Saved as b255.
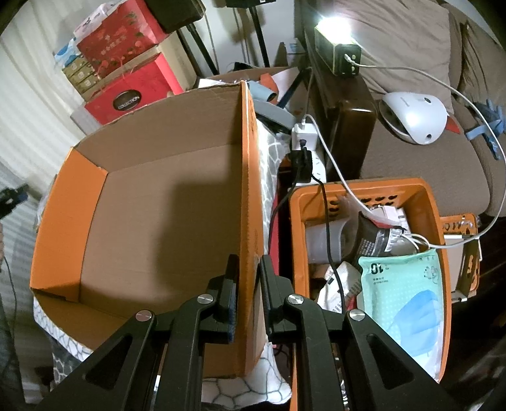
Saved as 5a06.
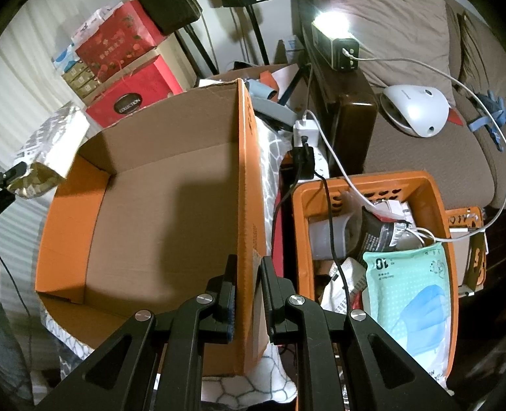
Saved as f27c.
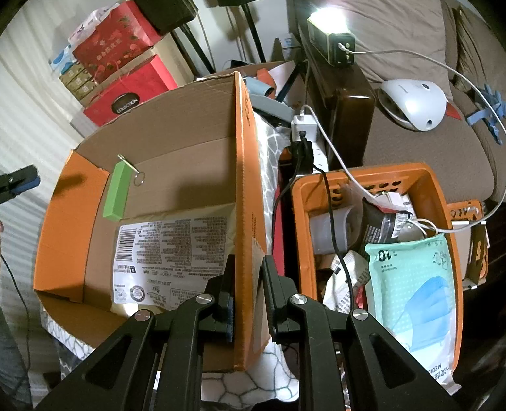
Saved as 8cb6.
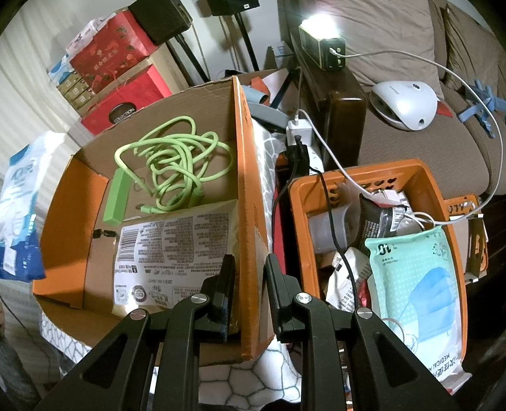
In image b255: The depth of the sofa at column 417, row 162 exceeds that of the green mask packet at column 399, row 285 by 20.1 cm.
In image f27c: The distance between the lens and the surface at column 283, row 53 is 59.9 cm.
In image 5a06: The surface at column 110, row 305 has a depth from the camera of 19.8 cm.
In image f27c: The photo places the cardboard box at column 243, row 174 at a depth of 11.0 cm.
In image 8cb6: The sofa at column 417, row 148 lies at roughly 37.9 cm from the camera.
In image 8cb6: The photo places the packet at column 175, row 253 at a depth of 14.9 cm.
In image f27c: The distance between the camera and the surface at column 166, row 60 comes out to 52.4 cm.
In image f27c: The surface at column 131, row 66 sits 46.6 cm from the camera.
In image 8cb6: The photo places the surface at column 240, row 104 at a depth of 15.8 cm.
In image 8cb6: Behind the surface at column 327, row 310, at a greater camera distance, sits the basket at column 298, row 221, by 19.5 cm.
